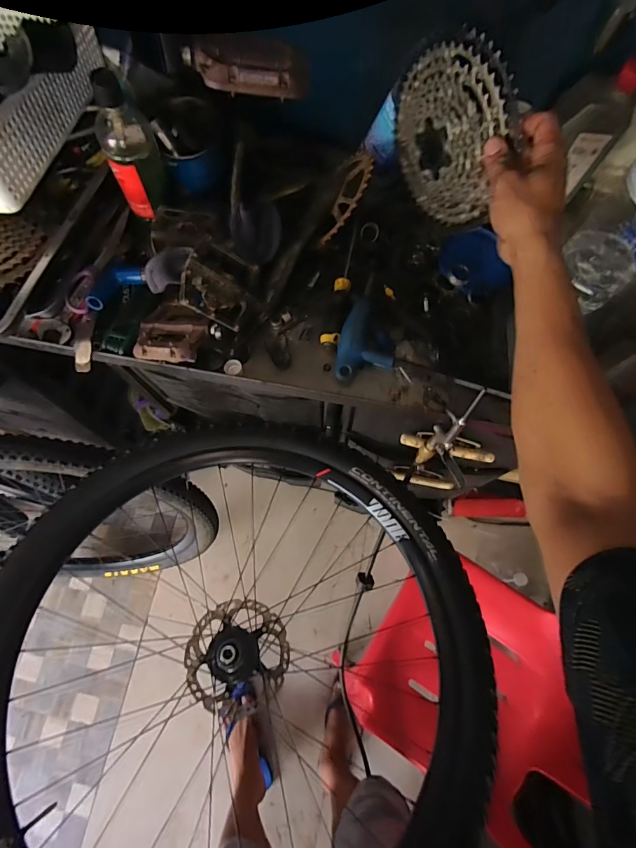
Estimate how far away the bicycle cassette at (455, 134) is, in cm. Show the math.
Opposite edges: (461, 27), (460, 224)
True size ≈ 22.4 cm
Size in the image = √((461 - 460)² + (224 - 27)²) = 197 px
Focal length ≈ 420 px
Depth = focal length × true size / size in the image = 420 × 22.4 / 197 = 47.8 cm
